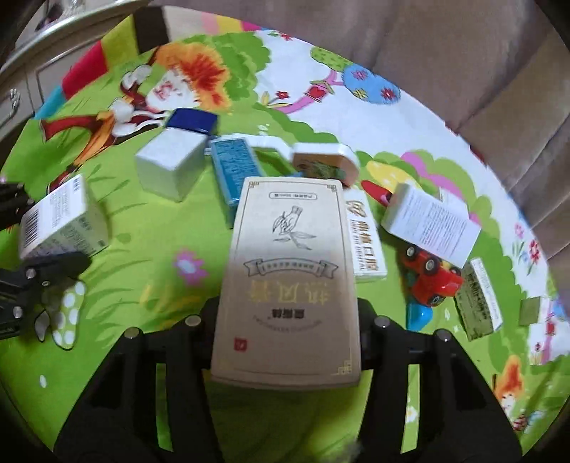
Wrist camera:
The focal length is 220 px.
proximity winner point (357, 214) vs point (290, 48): point (357, 214)
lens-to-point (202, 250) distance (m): 0.13
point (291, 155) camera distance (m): 0.13
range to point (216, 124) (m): 0.19
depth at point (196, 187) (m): 0.16
